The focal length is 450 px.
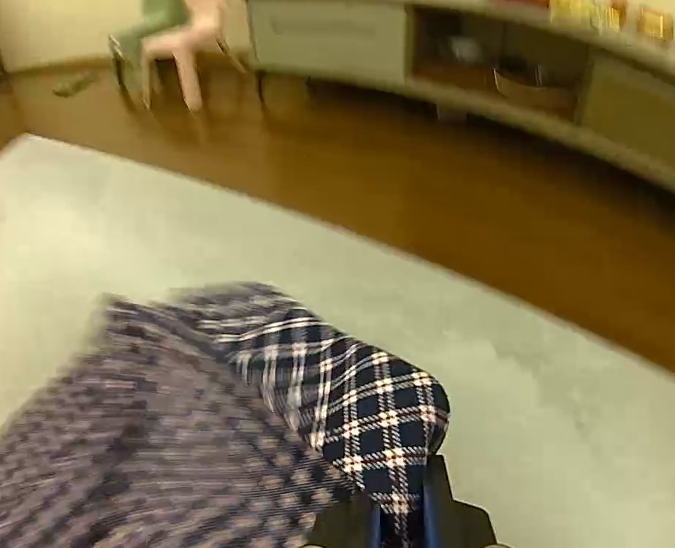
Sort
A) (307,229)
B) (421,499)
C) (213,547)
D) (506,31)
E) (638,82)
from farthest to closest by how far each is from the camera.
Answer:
(506,31)
(638,82)
(307,229)
(213,547)
(421,499)

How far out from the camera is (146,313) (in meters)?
0.225

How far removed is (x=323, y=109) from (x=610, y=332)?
1140 millimetres

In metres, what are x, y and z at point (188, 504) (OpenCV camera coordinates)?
(-0.063, 0.089, 0.157)

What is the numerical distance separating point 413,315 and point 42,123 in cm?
261.2

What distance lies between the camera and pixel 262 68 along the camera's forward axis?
1464mm

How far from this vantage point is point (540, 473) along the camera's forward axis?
0.157 m

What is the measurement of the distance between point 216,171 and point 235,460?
1.208 meters

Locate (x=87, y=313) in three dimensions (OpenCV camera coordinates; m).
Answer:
(-0.154, 0.018, 0.245)

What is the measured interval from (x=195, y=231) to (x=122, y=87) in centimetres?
228.3

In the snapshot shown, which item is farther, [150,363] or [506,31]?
[506,31]

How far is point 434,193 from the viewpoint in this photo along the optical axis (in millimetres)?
1088

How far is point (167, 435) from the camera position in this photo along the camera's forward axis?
18.2 cm

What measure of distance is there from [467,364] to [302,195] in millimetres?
973

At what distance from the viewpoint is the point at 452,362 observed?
0.656 ft

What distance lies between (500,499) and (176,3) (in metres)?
2.300

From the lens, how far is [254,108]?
156.0cm

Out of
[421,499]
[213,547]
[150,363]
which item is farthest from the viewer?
[150,363]

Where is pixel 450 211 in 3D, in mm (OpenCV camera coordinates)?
(262, -152, 1036)

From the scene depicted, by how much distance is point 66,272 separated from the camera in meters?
0.276

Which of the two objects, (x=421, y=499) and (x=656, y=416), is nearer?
(x=421, y=499)

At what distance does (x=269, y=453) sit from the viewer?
0.167m
